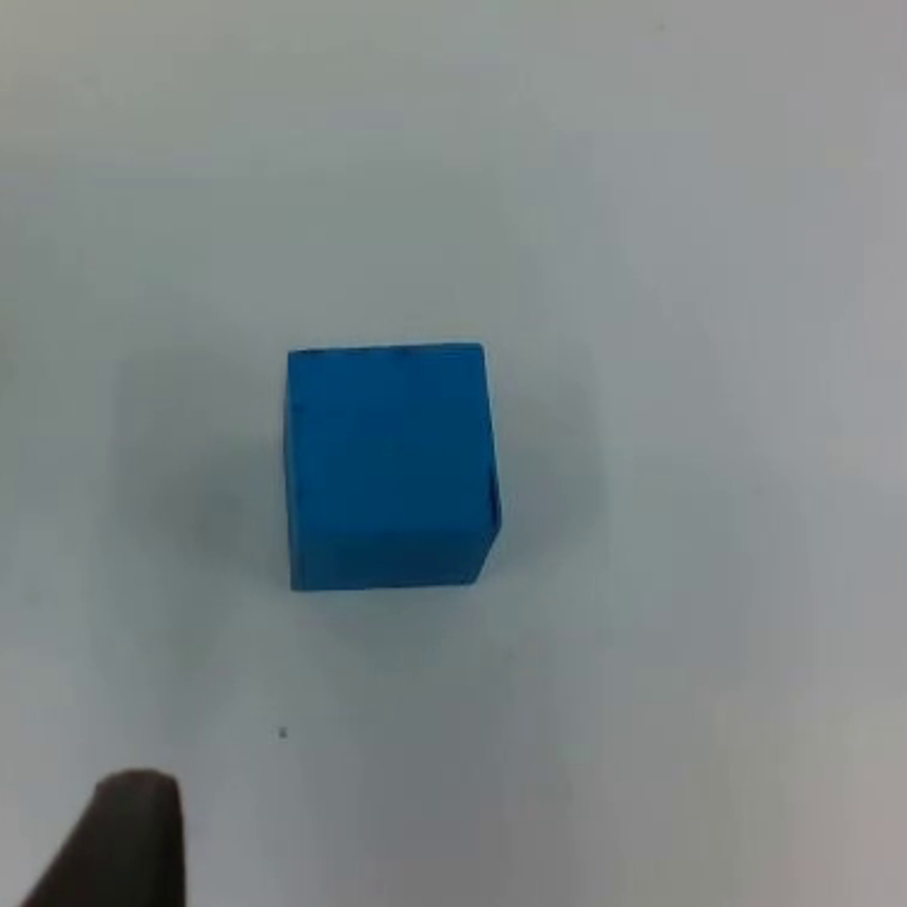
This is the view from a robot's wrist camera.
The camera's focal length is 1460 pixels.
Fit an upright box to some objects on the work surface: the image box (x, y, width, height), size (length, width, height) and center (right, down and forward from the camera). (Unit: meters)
1. blue cube: [283, 343, 218, 247], [0.050, 0.050, 0.053], [-0.019, 0.007, 0.379] m

